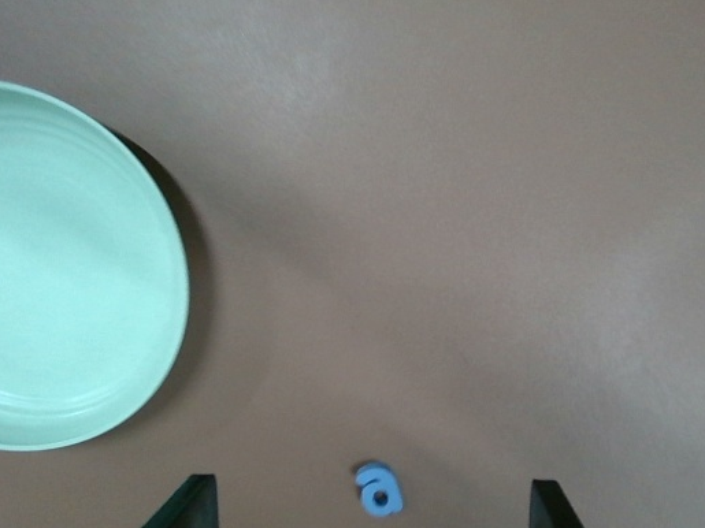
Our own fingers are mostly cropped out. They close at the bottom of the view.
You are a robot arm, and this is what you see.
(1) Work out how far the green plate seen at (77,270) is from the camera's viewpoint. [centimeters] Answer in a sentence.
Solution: The camera is 30.2 cm from the green plate.
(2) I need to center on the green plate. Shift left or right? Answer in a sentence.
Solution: The answer is left.
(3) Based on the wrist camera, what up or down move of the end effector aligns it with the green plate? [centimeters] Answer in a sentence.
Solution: Shift 6.9 cm up to line up.
